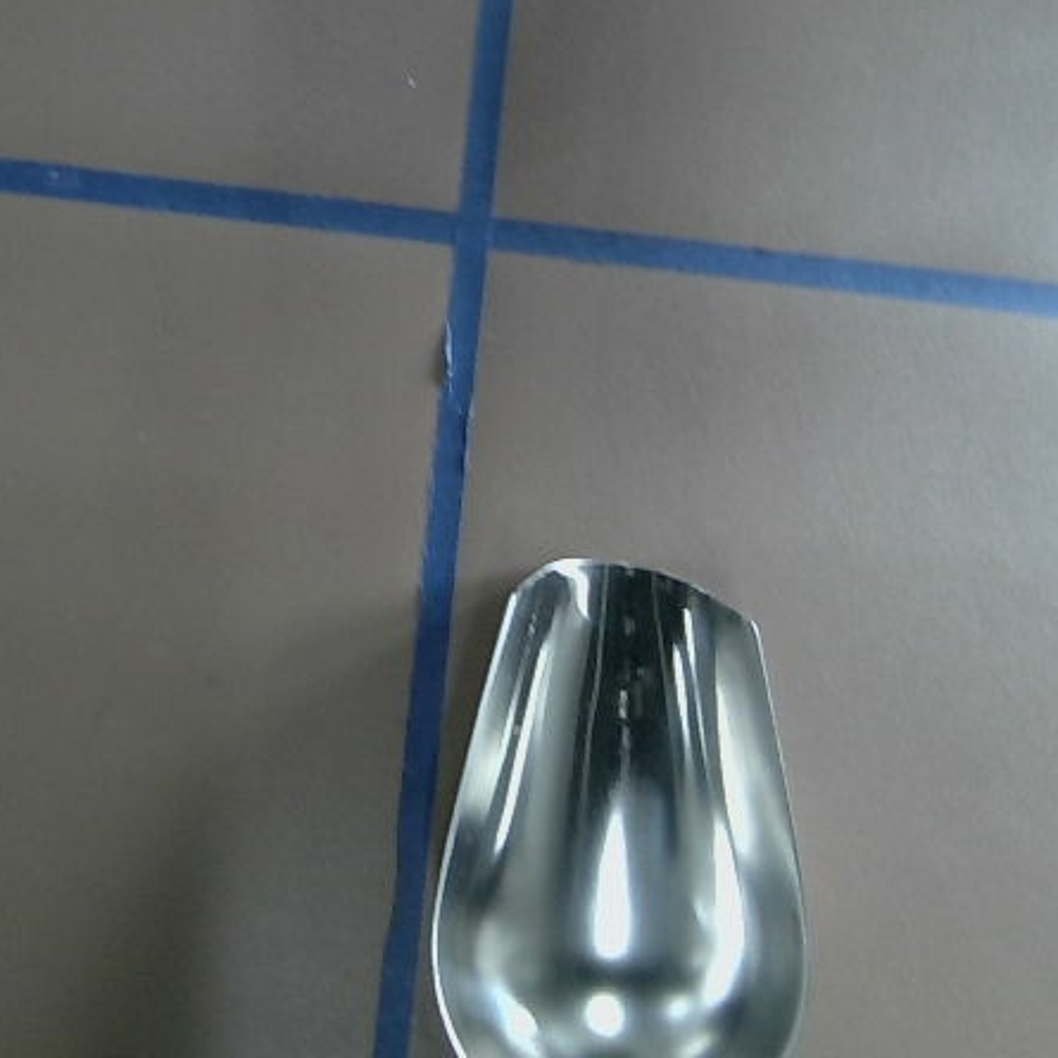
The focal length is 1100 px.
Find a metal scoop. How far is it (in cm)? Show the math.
Position in the image: (624, 914)
Edge pixels: (455, 809), (788, 809)
Span in pixels = 788 - 455 = 333 px
True span ~ 9.5 cm
Depth = focal length * true span / span in pixels = 1100 * 9.5 / 333 = 31.4 cm
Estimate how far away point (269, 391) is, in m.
0.334
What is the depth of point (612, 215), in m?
0.342
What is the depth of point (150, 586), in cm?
32.8
